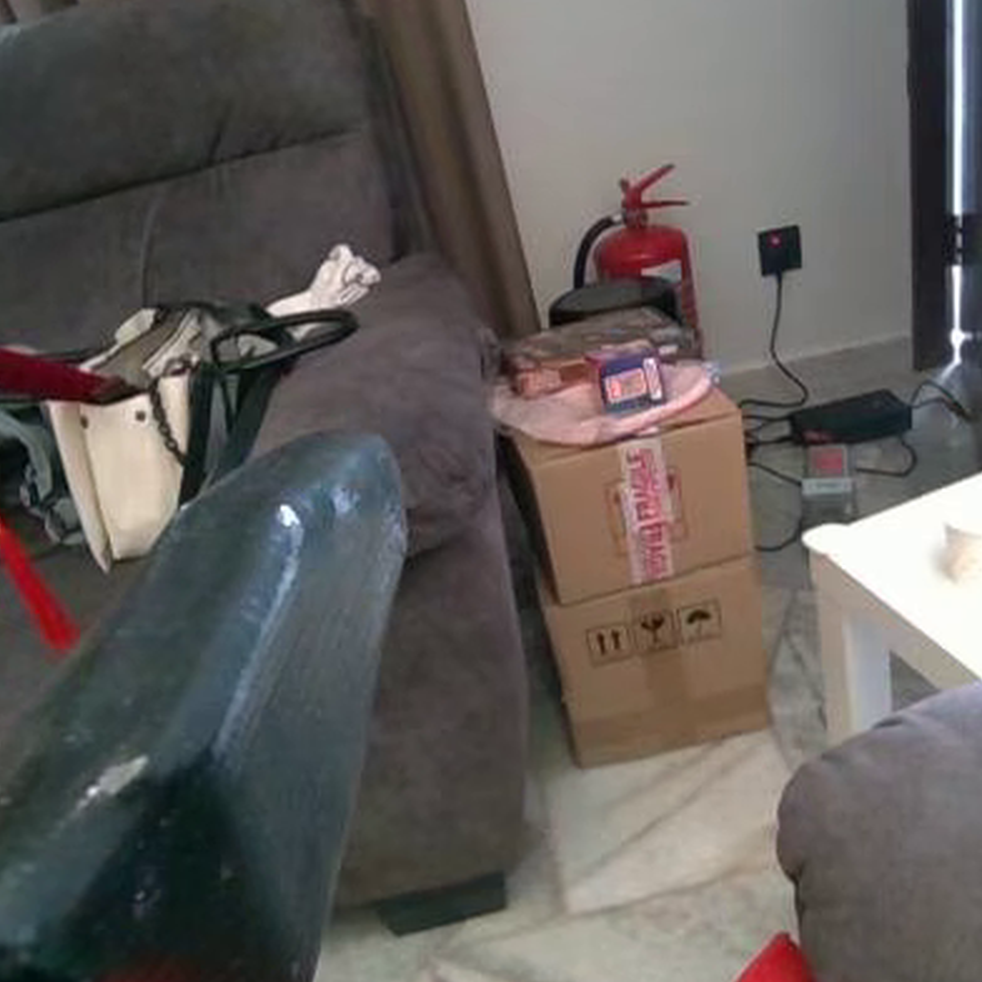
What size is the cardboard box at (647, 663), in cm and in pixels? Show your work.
Physical size ≈ 23.5 cm
Edges: (561, 675), (762, 648)
Apparent size = √((762 − 561)² + (675 − 648)²) = 203 px
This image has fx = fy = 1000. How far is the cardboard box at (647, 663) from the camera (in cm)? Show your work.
Depth = focal length × physical size / apparent size = 1000 × 23.5 / 203 = 115.8 cm
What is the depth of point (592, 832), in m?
1.119
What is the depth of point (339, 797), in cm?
7.7
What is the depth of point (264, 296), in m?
1.184
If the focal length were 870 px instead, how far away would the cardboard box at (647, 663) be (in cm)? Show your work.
Depth = focal length × physical size / apparent size = 870 × 23.5 / 203 = 100.7 cm
